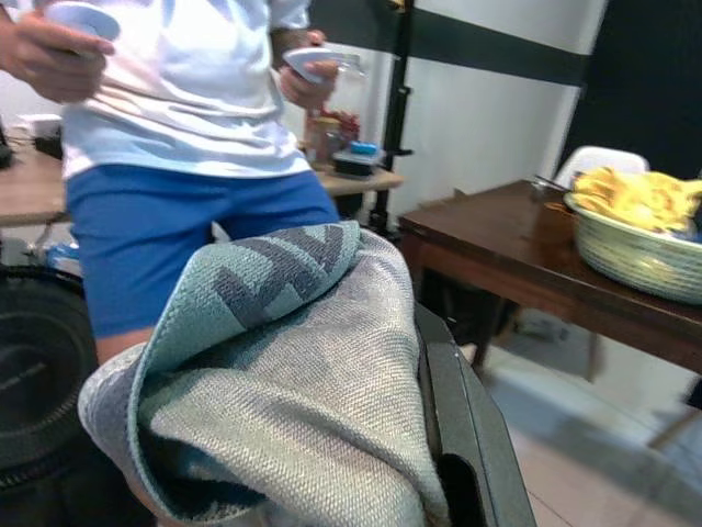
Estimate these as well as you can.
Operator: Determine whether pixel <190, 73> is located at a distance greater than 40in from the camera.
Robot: No
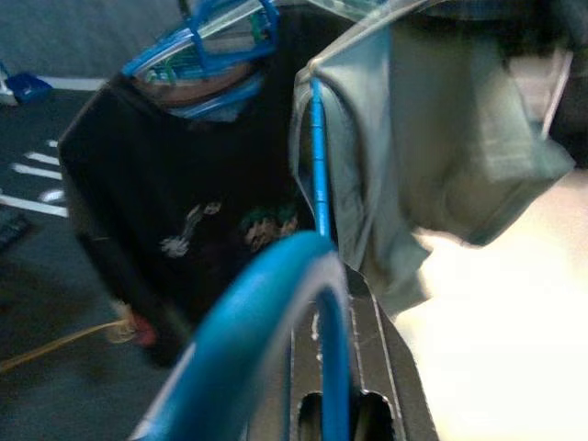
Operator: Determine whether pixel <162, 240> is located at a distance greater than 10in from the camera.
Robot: Yes
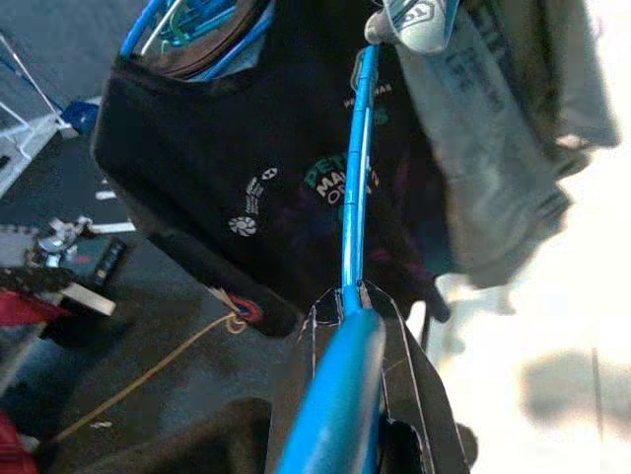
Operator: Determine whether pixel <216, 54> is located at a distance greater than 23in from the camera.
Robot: No
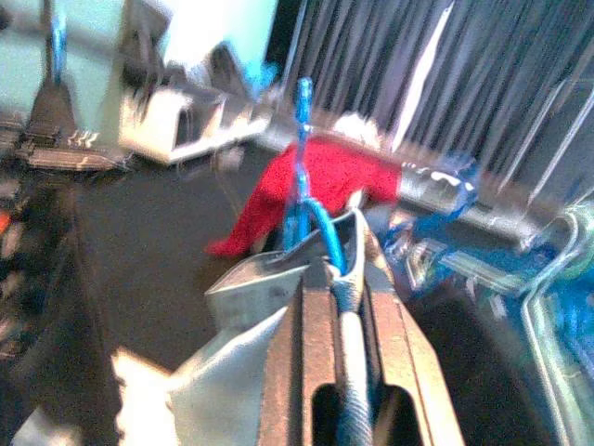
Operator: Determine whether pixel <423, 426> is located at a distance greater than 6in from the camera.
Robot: No
